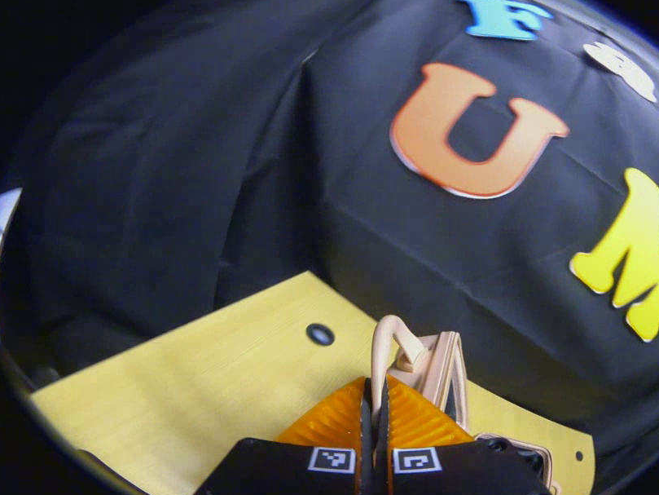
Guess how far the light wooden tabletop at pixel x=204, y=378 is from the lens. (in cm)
27.0
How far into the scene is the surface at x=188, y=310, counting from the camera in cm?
65.6
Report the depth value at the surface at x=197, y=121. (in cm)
41.4
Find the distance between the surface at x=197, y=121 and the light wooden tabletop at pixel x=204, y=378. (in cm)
49.9
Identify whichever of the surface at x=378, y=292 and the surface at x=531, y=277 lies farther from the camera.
surface at x=378, y=292
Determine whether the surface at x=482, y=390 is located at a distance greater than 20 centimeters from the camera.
Yes.
